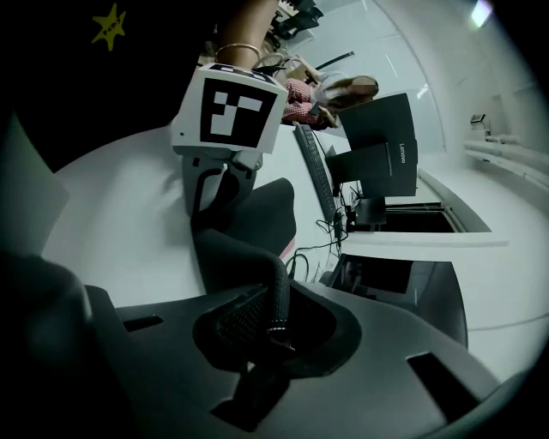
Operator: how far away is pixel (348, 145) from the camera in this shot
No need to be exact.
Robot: Approximately 98 centimeters
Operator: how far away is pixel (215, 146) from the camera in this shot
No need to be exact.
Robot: Approximately 9 centimeters
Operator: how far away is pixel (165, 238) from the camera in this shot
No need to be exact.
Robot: Approximately 17 centimeters
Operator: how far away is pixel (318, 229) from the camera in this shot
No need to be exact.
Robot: Approximately 52 centimeters
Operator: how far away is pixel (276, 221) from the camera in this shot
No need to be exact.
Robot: Approximately 34 centimeters
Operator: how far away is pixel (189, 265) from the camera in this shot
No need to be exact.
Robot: Approximately 19 centimeters
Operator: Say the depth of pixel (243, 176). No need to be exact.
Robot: Approximately 16 centimeters
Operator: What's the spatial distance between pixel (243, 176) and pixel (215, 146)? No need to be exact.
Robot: Approximately 7 centimeters
